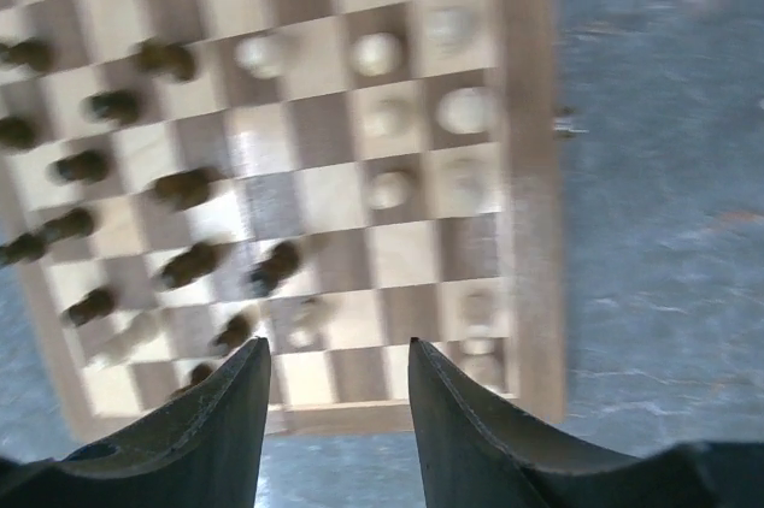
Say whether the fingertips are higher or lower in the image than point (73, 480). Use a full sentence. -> In the image, the fingertips appear higher than point (73, 480).
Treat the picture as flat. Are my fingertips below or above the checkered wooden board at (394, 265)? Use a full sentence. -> In the picture, the fingertips are below the checkered wooden board at (394, 265).
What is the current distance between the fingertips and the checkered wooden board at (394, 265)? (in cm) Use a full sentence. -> Distance from the claw tips to the checkered wooden board is estimated at 11 cm.
